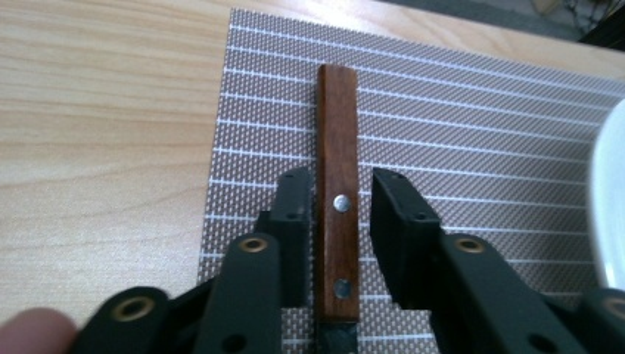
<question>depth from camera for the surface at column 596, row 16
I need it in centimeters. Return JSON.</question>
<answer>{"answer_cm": 164.2}</answer>
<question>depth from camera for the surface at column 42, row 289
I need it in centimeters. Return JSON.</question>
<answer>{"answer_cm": 9.2}</answer>
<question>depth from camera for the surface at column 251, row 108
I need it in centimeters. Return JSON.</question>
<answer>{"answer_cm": 13.3}</answer>
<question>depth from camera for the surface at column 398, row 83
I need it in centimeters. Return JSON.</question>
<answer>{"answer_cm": 15.8}</answer>
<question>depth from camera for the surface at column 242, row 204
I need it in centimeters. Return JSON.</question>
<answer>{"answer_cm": 11.5}</answer>
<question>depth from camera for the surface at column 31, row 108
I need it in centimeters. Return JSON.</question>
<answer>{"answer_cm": 11.2}</answer>
